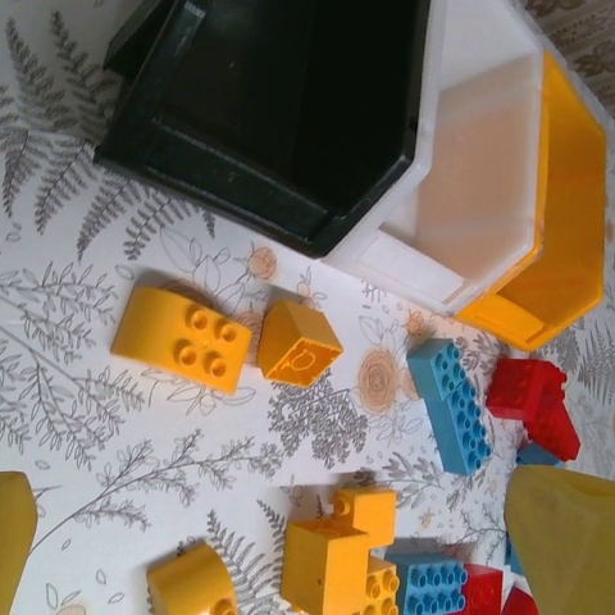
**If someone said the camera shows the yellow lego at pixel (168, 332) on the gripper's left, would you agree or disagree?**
agree

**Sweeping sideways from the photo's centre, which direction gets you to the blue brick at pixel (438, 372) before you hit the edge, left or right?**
right

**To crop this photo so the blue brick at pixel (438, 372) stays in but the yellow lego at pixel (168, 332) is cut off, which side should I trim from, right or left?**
left

